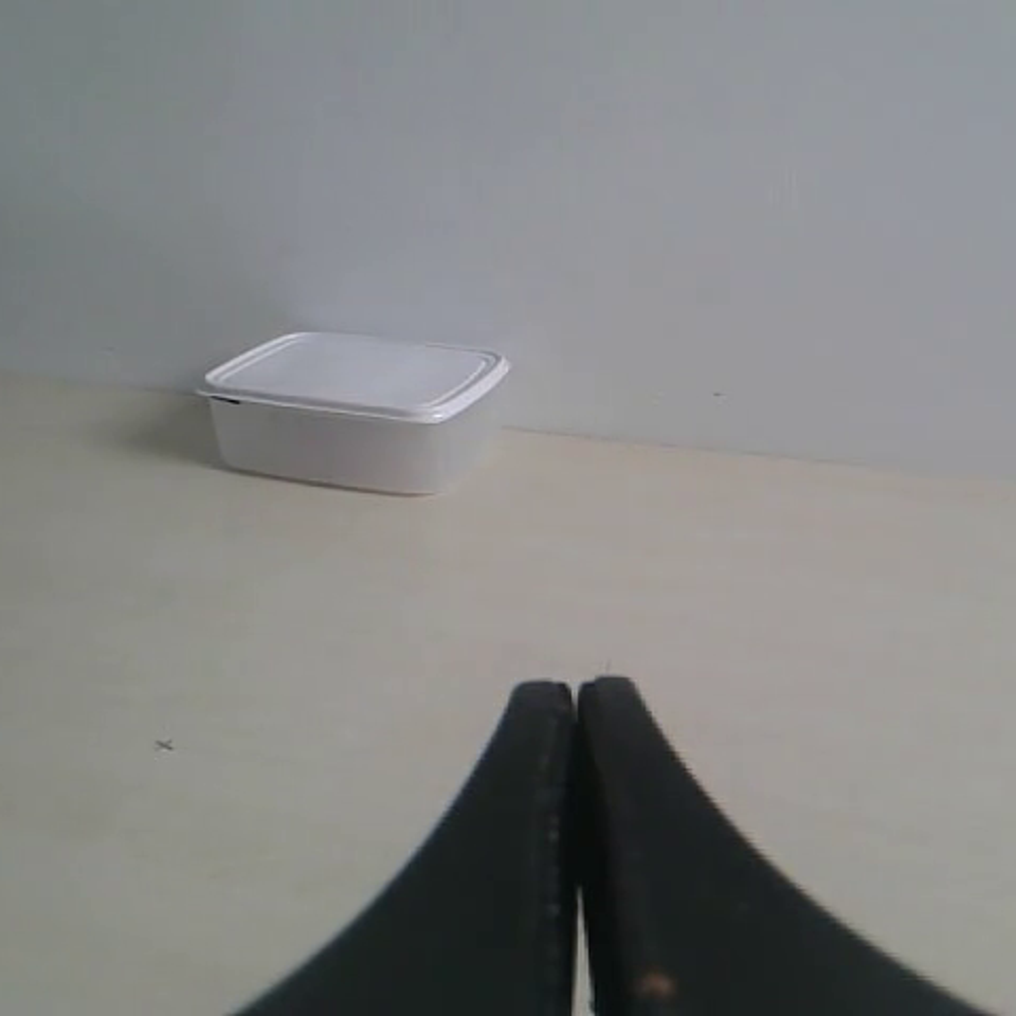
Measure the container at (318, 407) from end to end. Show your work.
Physical span ≈ 19.8 cm
Edge pixels: (201, 394), (496, 428)
Span in pixels = √((496 − 201)² + (428 − 394)²) = 297 px
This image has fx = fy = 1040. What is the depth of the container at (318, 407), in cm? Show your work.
Depth = focal length × physical span / span in pixels = 1040 × 19.8 / 297 = 69.3 cm
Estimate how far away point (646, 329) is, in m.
0.727
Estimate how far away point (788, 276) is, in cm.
68.1
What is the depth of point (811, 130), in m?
0.637
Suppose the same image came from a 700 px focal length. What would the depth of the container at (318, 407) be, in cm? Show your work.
Depth = focal length × physical span / span in pixels = 700 × 19.8 / 297 = 46.7 cm
